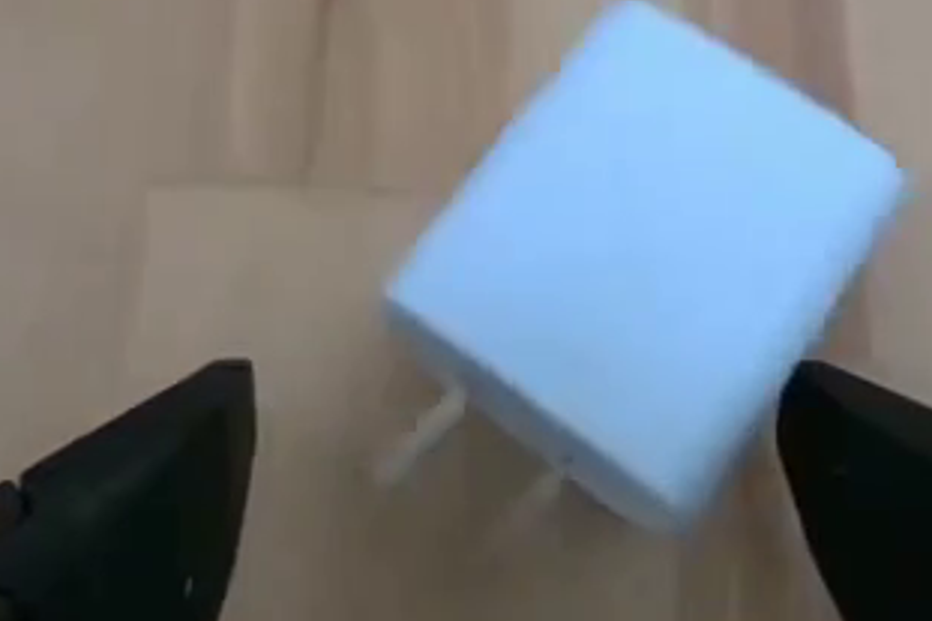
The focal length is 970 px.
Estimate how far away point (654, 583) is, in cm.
11.4
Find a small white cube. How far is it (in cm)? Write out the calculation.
Location: (639, 256)
Opposite edges: (493, 150), (795, 362)
Apparent span = √((795 - 493)² + (362 - 150)²) = 369 px
Physical span ≈ 3.8 cm
Distance = focal length · physical span / apparent span = 970 · 3.8 / 369 = 10.0 cm
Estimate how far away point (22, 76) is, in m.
0.136
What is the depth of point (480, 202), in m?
0.103
